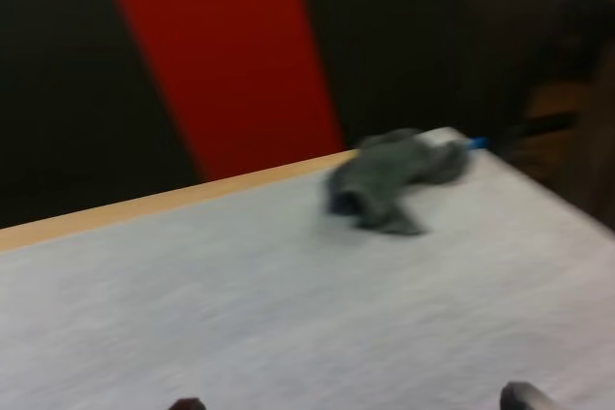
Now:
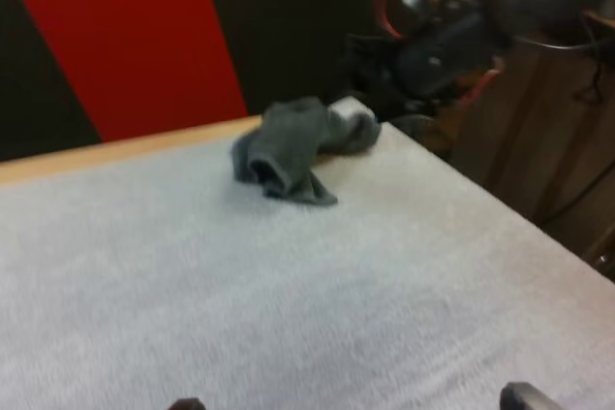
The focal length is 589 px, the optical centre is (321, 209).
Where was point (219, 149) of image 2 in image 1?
[314, 183]
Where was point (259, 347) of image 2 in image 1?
[345, 374]
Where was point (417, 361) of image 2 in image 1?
hidden
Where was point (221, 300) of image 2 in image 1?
[311, 328]
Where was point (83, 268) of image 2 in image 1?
[191, 297]
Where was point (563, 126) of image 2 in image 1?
out of view
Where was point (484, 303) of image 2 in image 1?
[579, 337]
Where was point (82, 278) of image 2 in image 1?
[190, 306]
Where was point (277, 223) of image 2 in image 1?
[366, 254]
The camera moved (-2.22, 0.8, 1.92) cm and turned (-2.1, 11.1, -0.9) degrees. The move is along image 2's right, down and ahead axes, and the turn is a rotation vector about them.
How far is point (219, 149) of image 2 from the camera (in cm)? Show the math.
Match in image 1: (314, 183)
Lens distortion: small
Without the rotation = (314, 183) rotated by (2.1, -11.1, 0.9) degrees = (199, 159)
Disparity in x = 199 - 219 = -20 px
Pixels from centre = 199 - 321 = -122 px
Depth = (focal length · move right - pixels from centre · move ahead) / disparity = (589 · (-2.22) - (-122) · 1.92) / (-20) = (-1307.58 - (-234.24)) / (-20) = -1073.34 / (-20) = 53.7 cm
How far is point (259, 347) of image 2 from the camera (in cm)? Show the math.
Match in image 1: (345, 374)
Lens distortion: small
Without the rotation = (345, 374) rotated by (2.1, -11.1, 0.9) degrees = (228, 352)
Disparity in x = 228 - 259 = -31 px
Pixels from centre = 228 - 321 = -93 px
Depth = (focal length · move right - pixels from centre · move ahead) / disparity = (589 · (-2.22) - (-93) · 1.92) / (-31) = (-1307.58 - (-178.56)) / (-31) = -1129.02 / (-31) = 36.4 cm
